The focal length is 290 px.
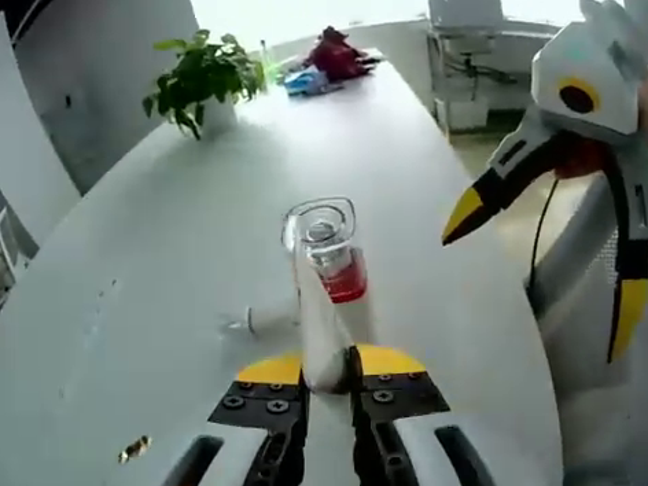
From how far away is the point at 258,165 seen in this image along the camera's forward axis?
582 millimetres

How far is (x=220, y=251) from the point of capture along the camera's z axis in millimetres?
409

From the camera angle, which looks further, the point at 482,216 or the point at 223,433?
the point at 482,216

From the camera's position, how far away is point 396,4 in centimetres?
160.9

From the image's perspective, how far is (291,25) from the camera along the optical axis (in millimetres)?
1768

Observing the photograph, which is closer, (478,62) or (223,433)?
(223,433)

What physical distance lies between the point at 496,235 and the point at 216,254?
38.2cm

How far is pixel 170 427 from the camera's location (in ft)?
0.744

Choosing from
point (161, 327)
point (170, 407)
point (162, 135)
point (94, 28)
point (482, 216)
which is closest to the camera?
point (482, 216)

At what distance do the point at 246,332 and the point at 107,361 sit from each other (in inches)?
8.65

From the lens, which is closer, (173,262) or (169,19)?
(173,262)

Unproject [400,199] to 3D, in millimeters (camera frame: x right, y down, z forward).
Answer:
(109, -60, 404)

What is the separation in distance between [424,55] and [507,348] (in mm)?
2223

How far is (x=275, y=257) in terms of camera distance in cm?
37.9

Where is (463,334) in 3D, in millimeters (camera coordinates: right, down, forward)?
(132, 89, 246)

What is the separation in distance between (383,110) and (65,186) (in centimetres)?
281.3

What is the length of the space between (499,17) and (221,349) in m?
2.646

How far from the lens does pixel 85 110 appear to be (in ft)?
6.448

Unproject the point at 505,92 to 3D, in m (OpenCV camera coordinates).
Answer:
(1.455, -1.131, 1.734)

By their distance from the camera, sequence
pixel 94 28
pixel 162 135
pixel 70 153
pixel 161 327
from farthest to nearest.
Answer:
pixel 70 153 > pixel 94 28 > pixel 162 135 > pixel 161 327

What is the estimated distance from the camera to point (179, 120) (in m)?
0.702

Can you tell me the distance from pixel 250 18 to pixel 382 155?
208.6 cm

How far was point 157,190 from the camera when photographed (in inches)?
24.93
